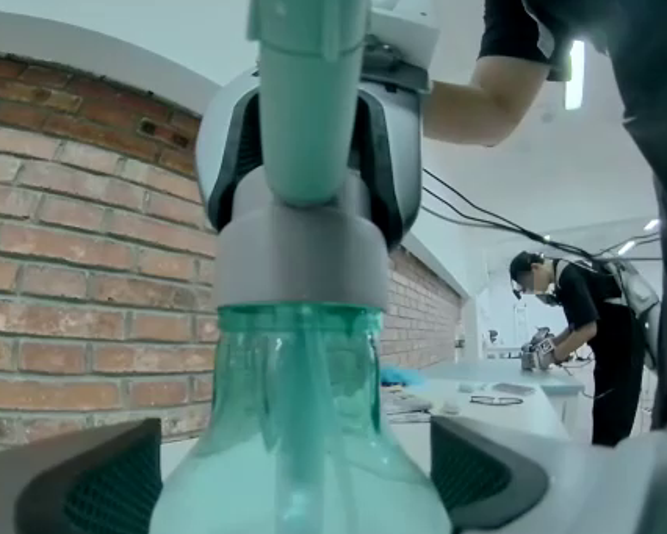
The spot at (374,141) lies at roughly 10.2cm from the camera.
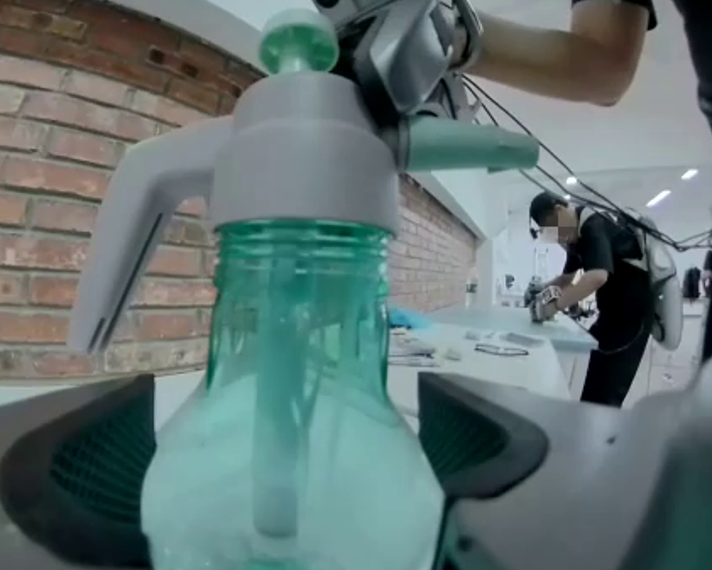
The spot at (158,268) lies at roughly 35.5cm from the camera.
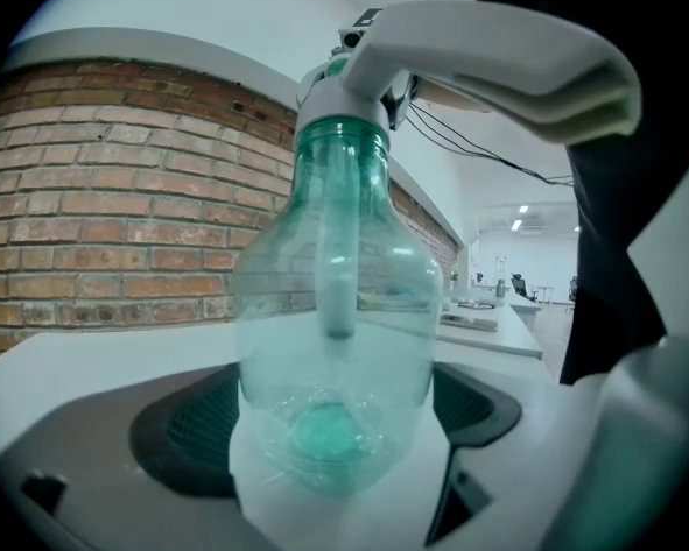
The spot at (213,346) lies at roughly 25.5cm from the camera.
